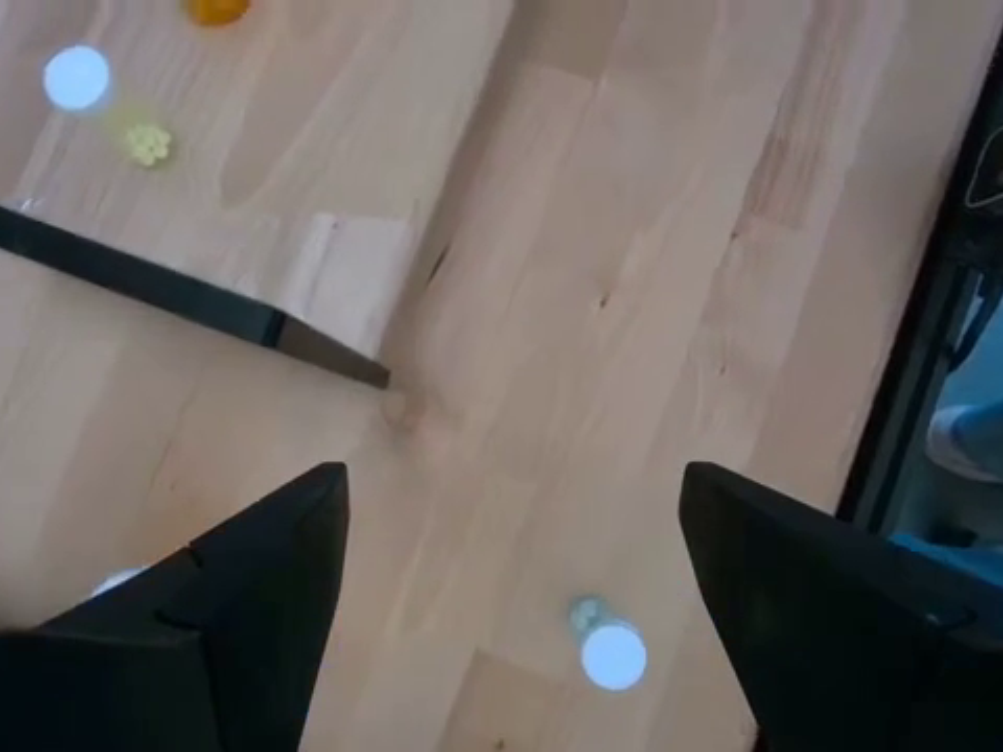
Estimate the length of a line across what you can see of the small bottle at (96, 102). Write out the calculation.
True size ~ 6.4 cm
Opposite edges: (57, 55), (150, 166)
Size in pixels = sqrt((150 - 57)**2 + (166 - 55)**2) = 145 px
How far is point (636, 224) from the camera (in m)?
0.357
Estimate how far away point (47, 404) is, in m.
0.360
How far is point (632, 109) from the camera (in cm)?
36.3
